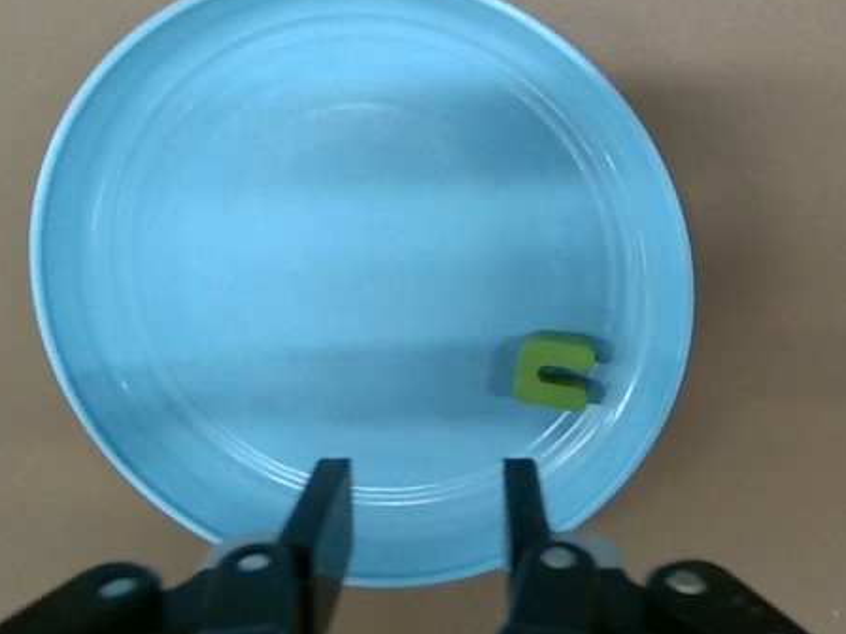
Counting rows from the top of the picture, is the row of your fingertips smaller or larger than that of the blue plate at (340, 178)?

larger

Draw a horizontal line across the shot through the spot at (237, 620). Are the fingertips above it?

yes

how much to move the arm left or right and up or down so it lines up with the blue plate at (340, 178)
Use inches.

1.2 inches to the left, 2.8 inches up

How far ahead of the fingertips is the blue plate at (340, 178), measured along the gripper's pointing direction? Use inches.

2.7 inches

